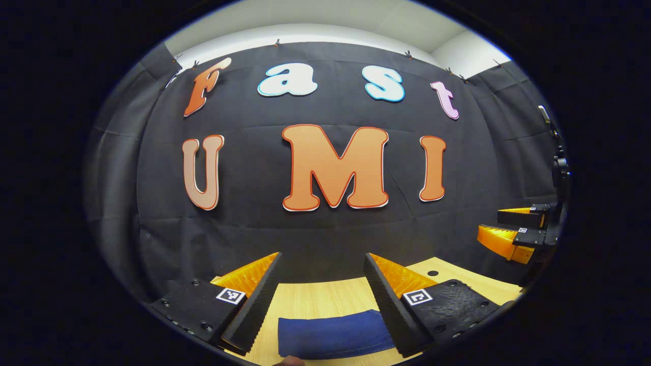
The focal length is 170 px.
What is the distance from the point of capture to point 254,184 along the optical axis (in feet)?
1.686

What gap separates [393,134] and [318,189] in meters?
0.352

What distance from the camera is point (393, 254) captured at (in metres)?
0.582

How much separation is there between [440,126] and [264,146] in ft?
2.420

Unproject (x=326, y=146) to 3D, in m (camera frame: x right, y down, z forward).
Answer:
(0.002, -0.140, 0.502)

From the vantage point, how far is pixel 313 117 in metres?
0.514

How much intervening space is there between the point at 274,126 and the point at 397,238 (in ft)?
2.177

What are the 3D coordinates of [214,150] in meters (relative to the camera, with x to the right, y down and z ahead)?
(-0.404, -0.145, 0.476)

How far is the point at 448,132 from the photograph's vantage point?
0.546 metres

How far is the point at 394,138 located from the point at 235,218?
66.9 cm

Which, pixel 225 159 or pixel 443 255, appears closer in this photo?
pixel 225 159

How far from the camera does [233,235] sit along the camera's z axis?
1.711ft

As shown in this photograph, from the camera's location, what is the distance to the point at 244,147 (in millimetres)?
502

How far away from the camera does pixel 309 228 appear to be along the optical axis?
54.4 centimetres

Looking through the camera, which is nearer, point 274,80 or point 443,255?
point 274,80

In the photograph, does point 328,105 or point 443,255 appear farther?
point 443,255

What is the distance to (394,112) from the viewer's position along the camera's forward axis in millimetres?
521

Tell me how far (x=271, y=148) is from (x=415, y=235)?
0.684 meters

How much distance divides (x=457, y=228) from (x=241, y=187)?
1.020 metres

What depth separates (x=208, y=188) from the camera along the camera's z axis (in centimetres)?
49.2

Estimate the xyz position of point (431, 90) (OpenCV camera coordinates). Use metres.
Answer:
(0.520, -0.527, 0.529)
